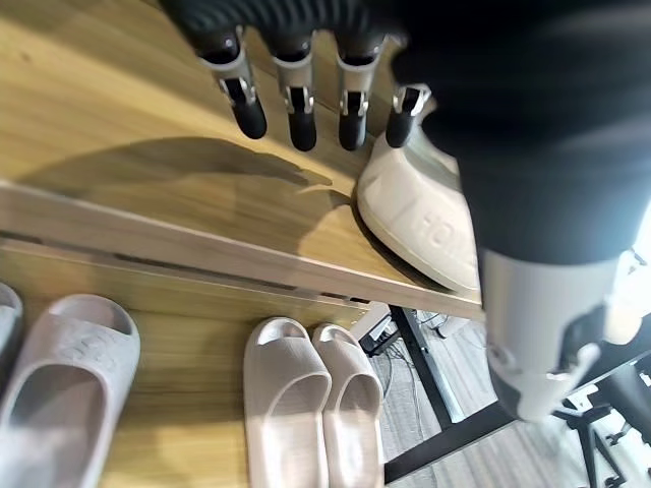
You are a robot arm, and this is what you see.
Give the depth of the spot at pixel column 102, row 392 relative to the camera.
26.5cm.
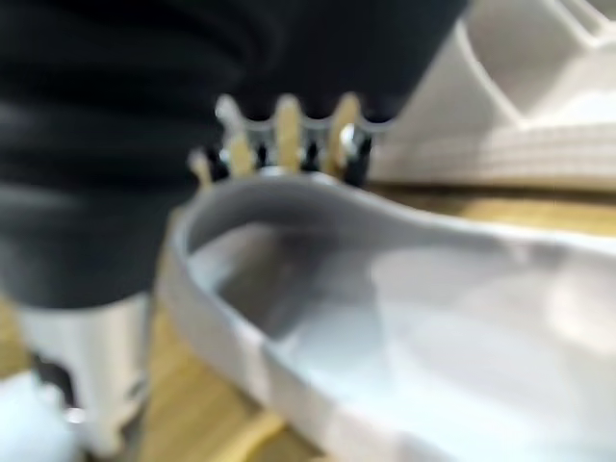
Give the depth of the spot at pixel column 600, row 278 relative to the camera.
10.5cm.
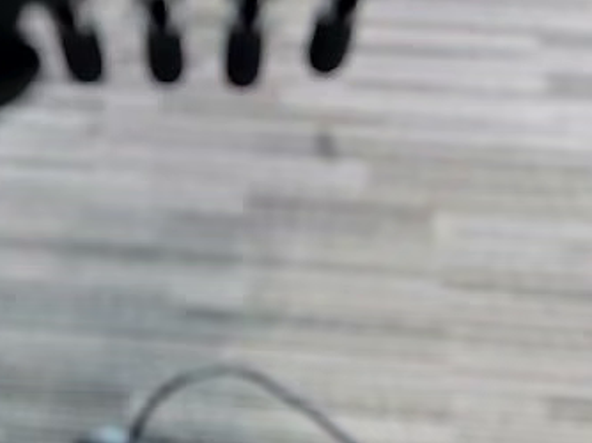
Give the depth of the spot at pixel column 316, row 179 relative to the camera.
66.6cm.
